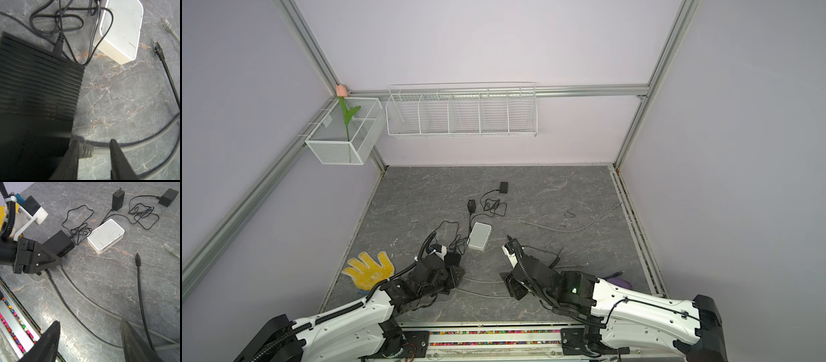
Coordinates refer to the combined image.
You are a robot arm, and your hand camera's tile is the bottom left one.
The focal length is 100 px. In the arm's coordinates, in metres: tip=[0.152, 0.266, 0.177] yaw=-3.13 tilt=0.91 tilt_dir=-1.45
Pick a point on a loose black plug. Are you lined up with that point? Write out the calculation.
Loose black plug: pixel (137, 259)
Going straight down, the gripper lands at: (98, 321)
Gap right in the picture ≈ 0.114 m
Gap up in the picture ≈ 0.145 m
Picture right, in the arm's axes = (cos(yaw), sin(yaw)) = (cos(-3.13), sin(-3.13)) = (-1.000, -0.012)
Picture up, in the arm's axes = (-sin(yaw), cos(yaw)) = (0.012, -1.000)
Move = gap right × picture right + gap up × picture up = 0.114 × (-1.000, -0.012) + 0.145 × (0.012, -1.000) = (-0.112, -0.146) m
New position = tip + move = (0.152, 0.266) + (-0.112, -0.146) = (0.040, 0.120) m
Length of the move = √((-0.112)² + (-0.146)²) = 0.184 m
Lined up (within 0.02 m)? 0.184 ≥ 0.02, so no
